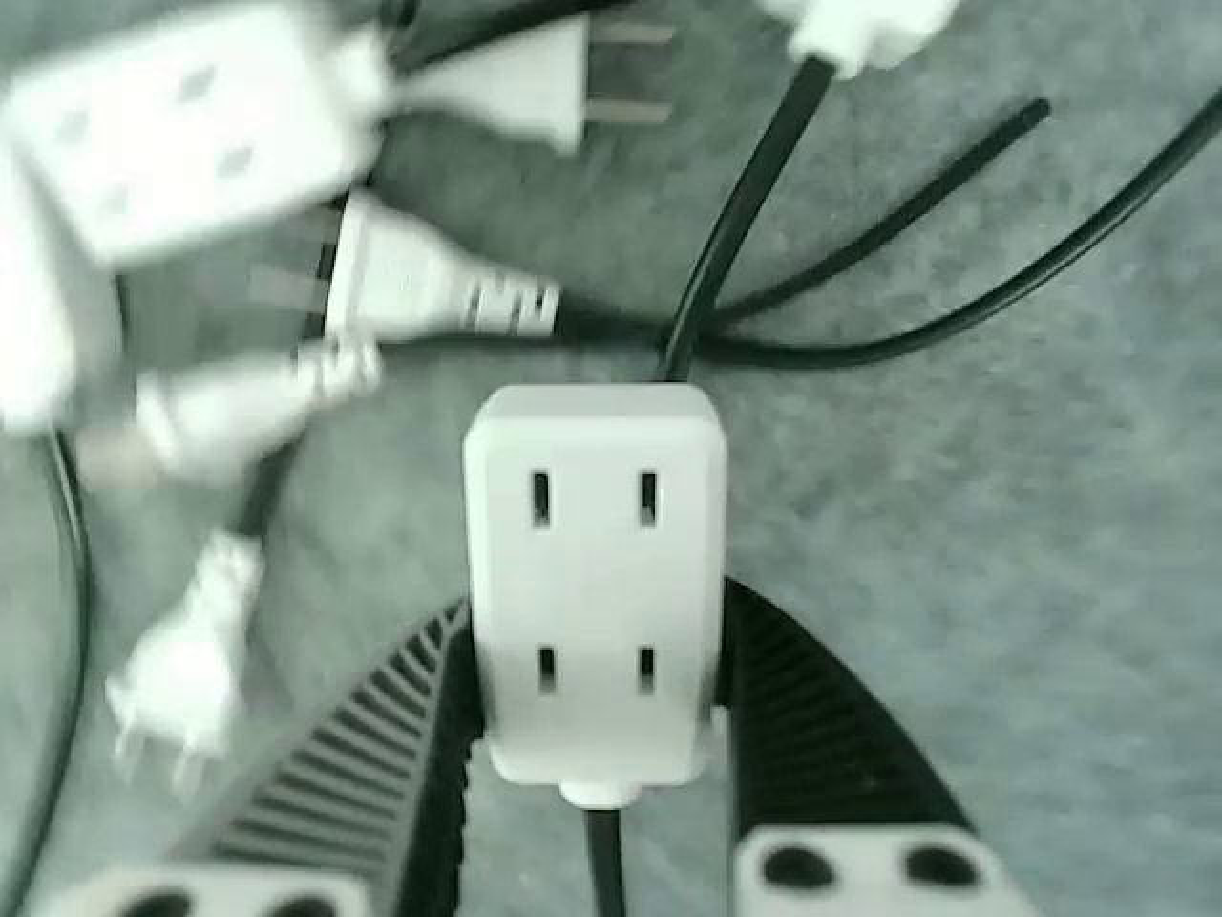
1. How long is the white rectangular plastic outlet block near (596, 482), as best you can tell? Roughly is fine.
52 mm.
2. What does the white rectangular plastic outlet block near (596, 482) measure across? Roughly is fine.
30 mm.
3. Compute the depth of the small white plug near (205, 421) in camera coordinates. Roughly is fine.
141 mm.
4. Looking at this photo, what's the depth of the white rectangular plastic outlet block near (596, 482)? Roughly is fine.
98 mm.
